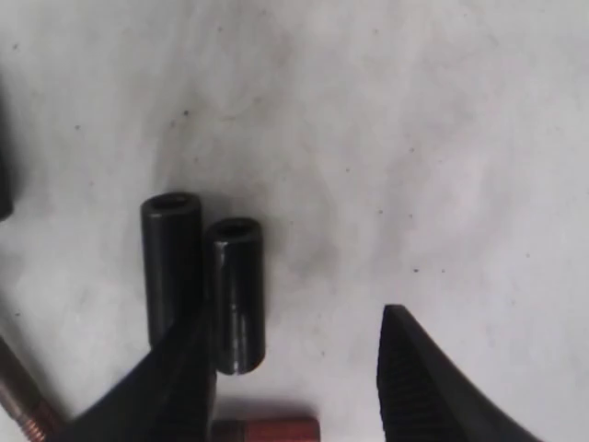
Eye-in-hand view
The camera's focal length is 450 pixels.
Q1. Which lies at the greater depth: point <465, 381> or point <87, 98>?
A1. point <87, 98>

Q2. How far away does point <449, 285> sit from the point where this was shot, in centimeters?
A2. 15.7 centimetres

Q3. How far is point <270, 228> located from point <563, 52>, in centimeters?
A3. 10.4 centimetres

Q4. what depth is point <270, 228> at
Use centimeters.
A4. 14.2 centimetres

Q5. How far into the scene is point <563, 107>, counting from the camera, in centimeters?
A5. 14.4 centimetres

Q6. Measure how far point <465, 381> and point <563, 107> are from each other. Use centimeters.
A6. 10.0 centimetres

